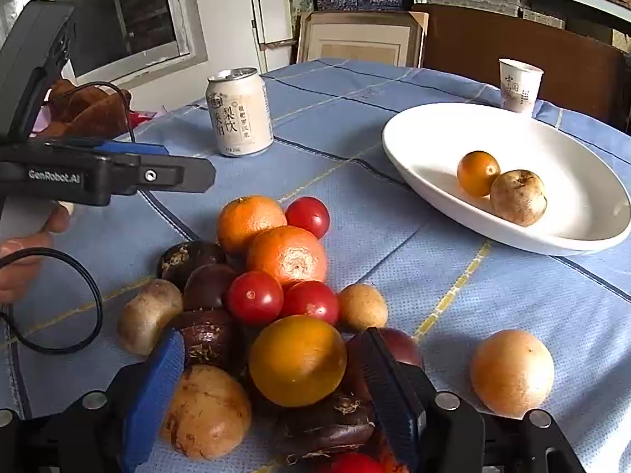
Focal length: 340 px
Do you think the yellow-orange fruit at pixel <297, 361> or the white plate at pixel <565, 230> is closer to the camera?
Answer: yellow-orange fruit
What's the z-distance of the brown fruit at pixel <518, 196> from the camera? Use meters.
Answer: 0.191
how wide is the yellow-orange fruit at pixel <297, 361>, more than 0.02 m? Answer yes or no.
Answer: Yes.
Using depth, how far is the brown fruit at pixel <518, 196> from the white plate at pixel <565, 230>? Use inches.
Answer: 2.9
